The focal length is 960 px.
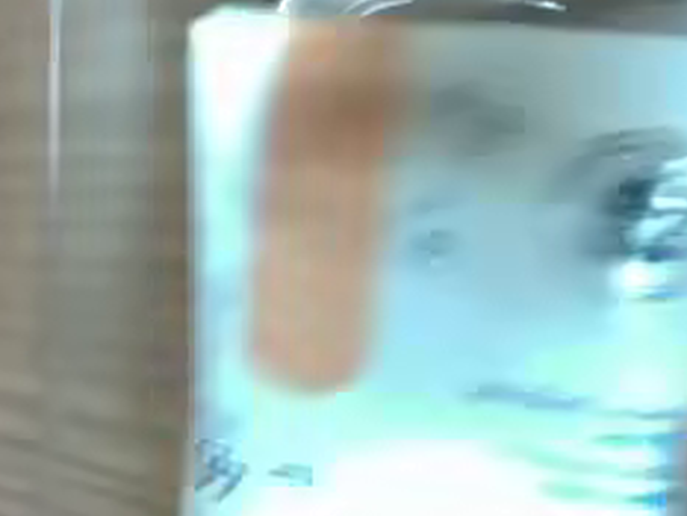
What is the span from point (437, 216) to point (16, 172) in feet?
0.343

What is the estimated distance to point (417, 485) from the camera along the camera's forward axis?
0.135 meters

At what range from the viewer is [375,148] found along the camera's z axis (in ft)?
0.430

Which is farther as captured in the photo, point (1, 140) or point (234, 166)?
point (1, 140)

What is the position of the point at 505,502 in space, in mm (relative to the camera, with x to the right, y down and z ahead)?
(22, 33, 133)

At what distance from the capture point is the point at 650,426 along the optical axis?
129 mm

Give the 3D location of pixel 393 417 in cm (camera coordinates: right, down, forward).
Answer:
(0.7, 2.2, 13.4)

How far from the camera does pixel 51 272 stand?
0.197 metres

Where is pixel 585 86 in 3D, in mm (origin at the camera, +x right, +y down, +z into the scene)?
(32, -22, 125)

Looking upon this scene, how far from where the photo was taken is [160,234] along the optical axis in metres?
0.190

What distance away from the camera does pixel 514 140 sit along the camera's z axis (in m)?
0.127

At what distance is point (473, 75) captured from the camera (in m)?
0.127

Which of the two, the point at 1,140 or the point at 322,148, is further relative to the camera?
the point at 1,140

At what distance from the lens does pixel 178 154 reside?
0.186 meters

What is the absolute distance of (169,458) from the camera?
198mm

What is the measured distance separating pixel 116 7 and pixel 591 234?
0.106 metres

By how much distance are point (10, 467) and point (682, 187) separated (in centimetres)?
15.3

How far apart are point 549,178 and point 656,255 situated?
17 millimetres

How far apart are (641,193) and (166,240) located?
9.8cm

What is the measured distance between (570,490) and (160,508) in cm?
10.0
